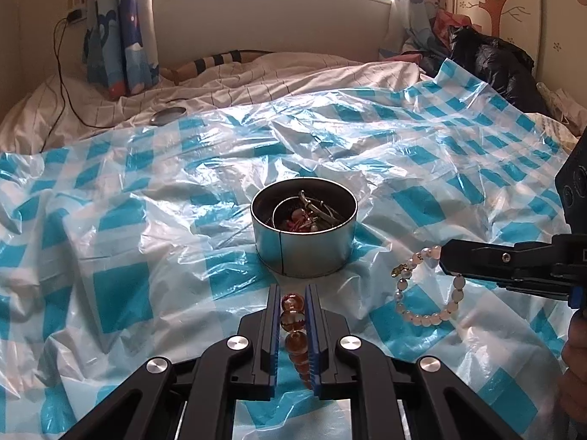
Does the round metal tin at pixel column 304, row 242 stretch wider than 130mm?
No
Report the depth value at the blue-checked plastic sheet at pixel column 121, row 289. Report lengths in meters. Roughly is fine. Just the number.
0.19
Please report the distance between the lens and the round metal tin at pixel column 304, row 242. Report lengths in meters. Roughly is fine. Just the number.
0.21
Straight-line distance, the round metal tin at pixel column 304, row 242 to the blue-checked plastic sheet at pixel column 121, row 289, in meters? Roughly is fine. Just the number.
0.16
